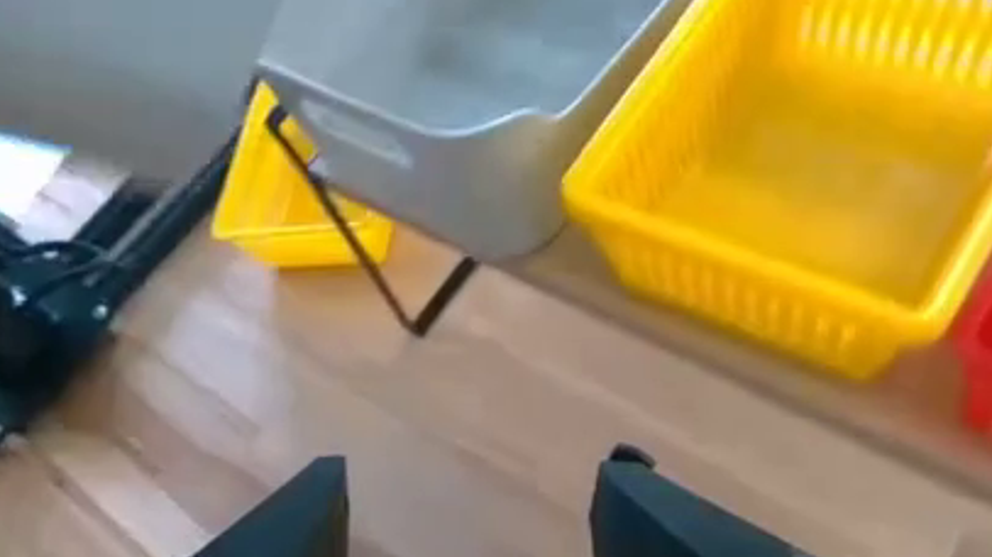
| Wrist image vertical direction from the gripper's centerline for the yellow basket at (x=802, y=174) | up |
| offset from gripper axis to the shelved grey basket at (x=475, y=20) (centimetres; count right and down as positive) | 2.8, -7.3 |
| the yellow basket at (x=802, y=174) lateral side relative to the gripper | right |
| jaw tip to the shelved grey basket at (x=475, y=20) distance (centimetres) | 36.8 |
